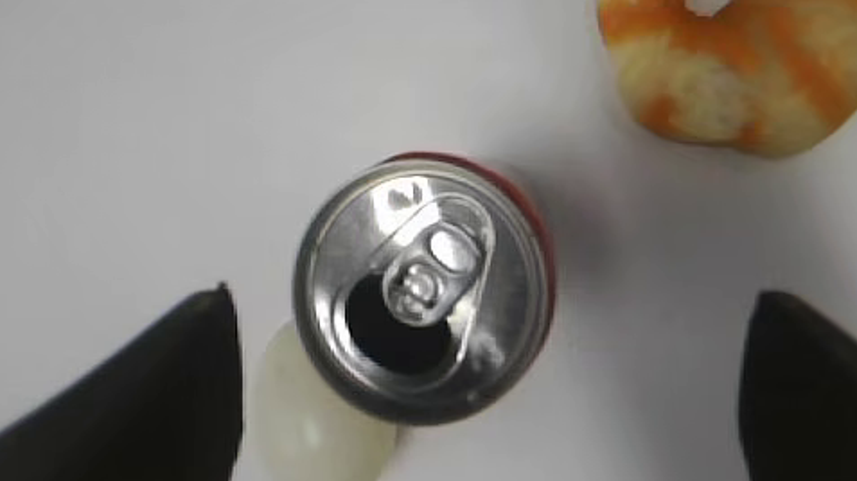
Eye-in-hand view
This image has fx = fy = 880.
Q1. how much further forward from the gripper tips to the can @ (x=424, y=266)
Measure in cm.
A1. About 6.1 cm along the axis.

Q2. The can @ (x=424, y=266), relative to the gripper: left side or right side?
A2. Left!

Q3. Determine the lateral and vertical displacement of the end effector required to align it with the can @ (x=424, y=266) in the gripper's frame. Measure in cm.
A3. It's 1.2 cm left and 2.2 cm down.

